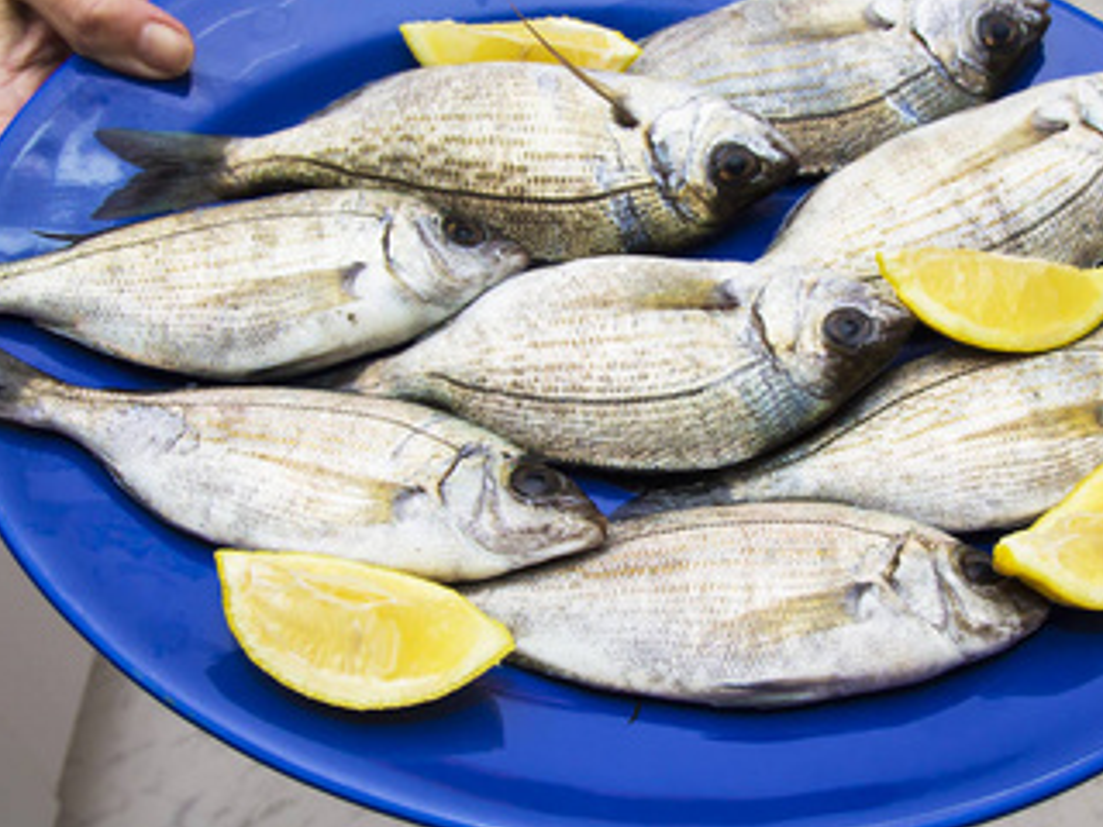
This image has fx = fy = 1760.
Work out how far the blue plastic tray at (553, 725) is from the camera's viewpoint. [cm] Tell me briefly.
The depth is 51.0cm.
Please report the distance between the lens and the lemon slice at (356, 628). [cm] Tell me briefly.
Approximately 50.1cm.
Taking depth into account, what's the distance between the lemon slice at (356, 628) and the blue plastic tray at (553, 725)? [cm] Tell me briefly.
Straight line: 6.3cm.
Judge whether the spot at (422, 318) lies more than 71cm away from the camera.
No
